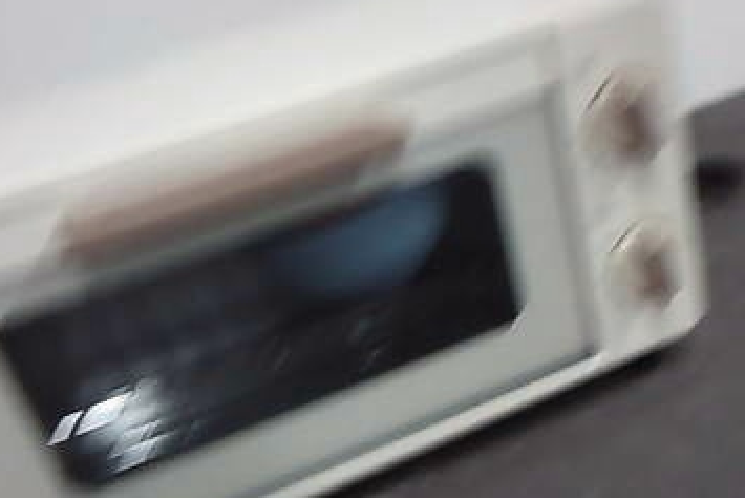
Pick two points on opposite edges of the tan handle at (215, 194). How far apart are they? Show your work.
Real span ≈ 13.9 cm
Endpoints: (63, 240), (405, 137)
Apparent span = √((405 - 63)² + (240 - 137)²) = 357 px
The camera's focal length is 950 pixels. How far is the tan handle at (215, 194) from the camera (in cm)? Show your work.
Distance from the camera = focal length · real span / apparent span = 950 · 13.9 / 357 = 37.0 cm
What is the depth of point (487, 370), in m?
0.46
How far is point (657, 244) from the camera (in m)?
0.46
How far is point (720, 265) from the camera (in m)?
0.63
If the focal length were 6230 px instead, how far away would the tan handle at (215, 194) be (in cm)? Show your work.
Distance from the camera = focal length · real span / apparent span = 6230 · 13.9 / 357 = 242.6 cm
